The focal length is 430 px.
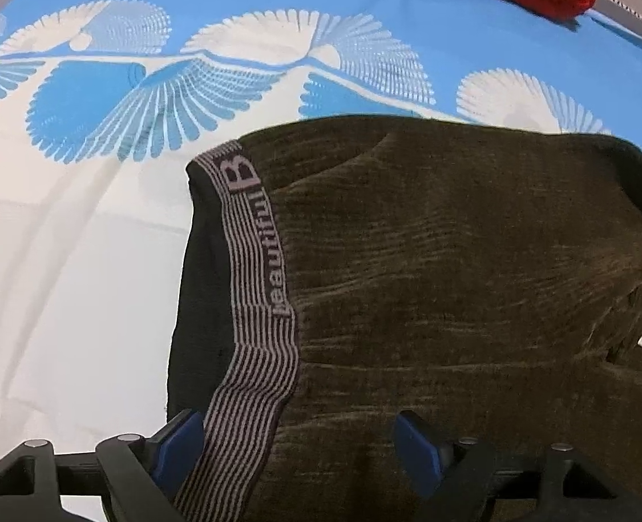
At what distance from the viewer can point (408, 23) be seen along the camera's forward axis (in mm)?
452

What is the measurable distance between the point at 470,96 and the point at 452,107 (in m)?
0.031

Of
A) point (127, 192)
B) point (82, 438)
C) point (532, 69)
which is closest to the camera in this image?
point (82, 438)

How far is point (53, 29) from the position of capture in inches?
15.84

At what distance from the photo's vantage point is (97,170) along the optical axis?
291 mm

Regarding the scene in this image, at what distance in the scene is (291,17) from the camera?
1.429ft

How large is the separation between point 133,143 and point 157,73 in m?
0.098

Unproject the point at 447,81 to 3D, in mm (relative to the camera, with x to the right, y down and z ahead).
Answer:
(128, -185, 398)

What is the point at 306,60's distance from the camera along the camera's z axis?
1.271 ft

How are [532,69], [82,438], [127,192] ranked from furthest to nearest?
[532,69] → [127,192] → [82,438]

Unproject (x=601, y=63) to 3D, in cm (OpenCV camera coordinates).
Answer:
(39.1, -29.0, 45.8)

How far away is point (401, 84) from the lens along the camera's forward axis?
0.388m

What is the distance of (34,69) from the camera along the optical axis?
0.356 meters

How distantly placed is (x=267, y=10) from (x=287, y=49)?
10.0cm

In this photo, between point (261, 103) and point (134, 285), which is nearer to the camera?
point (134, 285)

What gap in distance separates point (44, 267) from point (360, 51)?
357 mm

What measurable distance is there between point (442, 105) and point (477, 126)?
4.8 cm

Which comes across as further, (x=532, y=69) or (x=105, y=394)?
(x=532, y=69)

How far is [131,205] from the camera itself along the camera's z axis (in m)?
0.278

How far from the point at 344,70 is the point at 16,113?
0.322 m

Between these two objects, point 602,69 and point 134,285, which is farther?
point 602,69

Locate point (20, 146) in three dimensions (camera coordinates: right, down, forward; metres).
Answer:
(-0.259, -0.110, 0.299)

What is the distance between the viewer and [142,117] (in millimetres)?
323
